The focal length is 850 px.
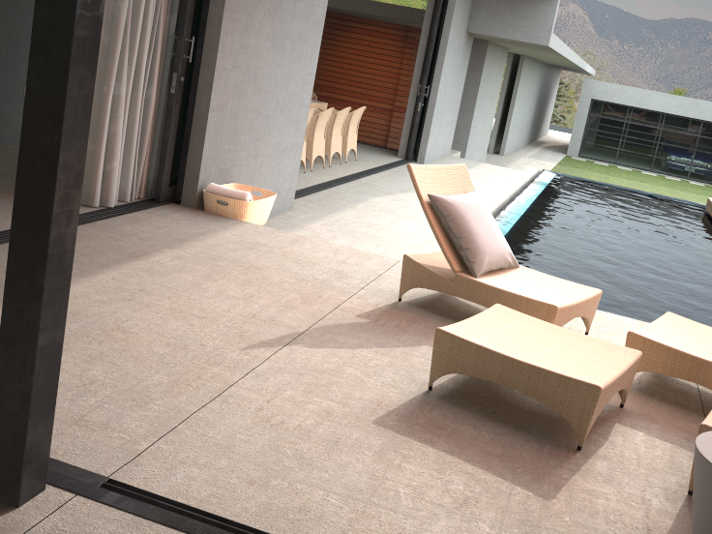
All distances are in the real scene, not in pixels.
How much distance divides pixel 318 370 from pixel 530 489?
114cm

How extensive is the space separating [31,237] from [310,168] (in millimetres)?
9251

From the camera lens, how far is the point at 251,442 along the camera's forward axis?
10.3 ft

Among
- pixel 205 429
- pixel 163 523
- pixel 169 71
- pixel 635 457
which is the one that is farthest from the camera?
pixel 169 71

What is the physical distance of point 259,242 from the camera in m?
5.99

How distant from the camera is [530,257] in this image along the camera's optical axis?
8.63 metres

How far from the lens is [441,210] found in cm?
503

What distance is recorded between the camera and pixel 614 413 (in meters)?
4.06

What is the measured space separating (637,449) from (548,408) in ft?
1.43

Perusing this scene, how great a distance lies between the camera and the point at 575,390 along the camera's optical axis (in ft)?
11.6

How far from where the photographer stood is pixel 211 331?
4.15 metres

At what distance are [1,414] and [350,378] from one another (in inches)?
68.7

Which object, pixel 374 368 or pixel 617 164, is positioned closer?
pixel 374 368

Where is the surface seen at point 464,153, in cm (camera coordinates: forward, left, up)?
(1836, -236, 246)

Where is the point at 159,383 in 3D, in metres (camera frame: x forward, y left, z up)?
(3.49, 0.79, -0.47)

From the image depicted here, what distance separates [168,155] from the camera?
6.46 m

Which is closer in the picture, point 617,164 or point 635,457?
point 635,457

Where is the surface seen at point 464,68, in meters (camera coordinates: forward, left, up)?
(15.89, -2.05, 3.75)

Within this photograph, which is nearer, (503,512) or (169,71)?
(503,512)

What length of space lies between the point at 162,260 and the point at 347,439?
2262 mm

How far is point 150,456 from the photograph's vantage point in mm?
2927

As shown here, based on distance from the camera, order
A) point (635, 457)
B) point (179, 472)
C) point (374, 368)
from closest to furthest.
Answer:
point (179, 472), point (635, 457), point (374, 368)

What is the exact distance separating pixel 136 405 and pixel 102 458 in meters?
0.42
